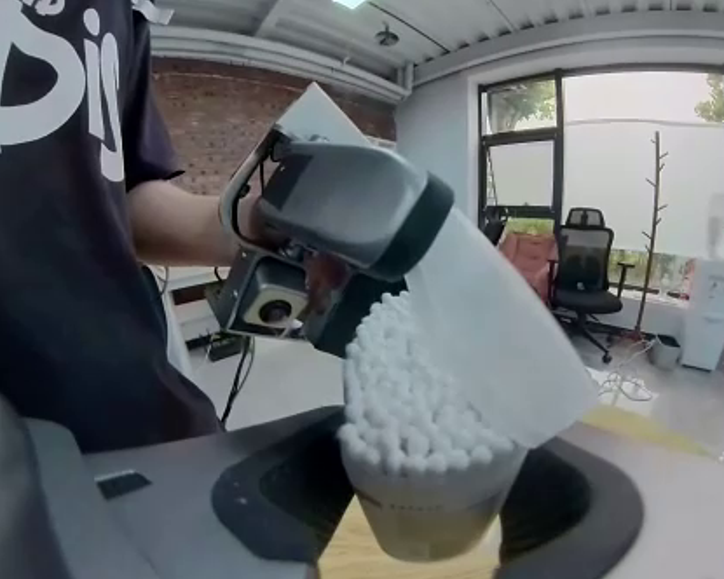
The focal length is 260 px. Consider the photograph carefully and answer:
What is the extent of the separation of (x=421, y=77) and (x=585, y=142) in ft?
6.842

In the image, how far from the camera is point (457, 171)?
2.660 m

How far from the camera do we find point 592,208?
1.645 m

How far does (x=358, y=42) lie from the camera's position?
2.196m

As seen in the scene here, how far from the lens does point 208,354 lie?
6.768 ft

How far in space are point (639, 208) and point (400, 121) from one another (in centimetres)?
304.4

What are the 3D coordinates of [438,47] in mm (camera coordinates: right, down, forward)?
(705, -2696, 2174)

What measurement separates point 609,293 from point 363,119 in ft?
10.725

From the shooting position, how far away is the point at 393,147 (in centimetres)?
296.6

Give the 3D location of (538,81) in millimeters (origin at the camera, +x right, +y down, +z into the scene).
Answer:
(1726, -2224, 1866)

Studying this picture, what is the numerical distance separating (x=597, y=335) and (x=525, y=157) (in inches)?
77.80

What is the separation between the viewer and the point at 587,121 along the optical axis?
1636 mm

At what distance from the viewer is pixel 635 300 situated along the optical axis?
1461 mm

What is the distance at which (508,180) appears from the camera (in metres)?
2.481

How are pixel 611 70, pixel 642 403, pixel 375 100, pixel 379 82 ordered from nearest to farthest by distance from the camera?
pixel 642 403
pixel 611 70
pixel 379 82
pixel 375 100

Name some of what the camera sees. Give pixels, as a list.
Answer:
- cotton swab container (419, 527)

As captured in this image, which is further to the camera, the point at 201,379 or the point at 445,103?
the point at 445,103

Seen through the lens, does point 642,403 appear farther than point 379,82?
No
